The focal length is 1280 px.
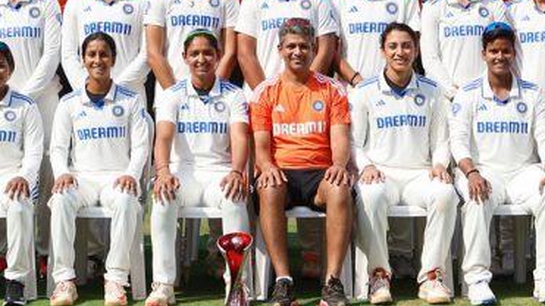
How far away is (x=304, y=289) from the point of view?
23.5 ft

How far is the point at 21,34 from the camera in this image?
756 cm

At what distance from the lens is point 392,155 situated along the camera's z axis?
7094 mm

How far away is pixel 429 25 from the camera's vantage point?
766cm

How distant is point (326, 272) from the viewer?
21.8 ft

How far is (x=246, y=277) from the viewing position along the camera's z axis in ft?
22.0

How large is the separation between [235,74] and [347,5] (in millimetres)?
853

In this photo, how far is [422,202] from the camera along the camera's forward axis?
6850mm

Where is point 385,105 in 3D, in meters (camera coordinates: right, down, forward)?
(0.62, -0.26, 7.05)

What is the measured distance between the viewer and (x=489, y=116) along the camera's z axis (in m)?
7.11

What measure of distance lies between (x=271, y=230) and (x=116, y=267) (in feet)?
2.71

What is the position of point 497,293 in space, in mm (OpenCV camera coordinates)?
(1214, 757, 7014)

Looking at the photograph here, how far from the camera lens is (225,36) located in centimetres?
776

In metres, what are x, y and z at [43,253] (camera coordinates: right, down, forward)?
(-1.33, 0.58, 7.46)

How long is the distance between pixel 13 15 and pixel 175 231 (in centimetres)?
180

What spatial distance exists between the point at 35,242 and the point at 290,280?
1.75 metres

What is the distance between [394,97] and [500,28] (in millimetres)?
685

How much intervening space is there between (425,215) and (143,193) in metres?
1.54
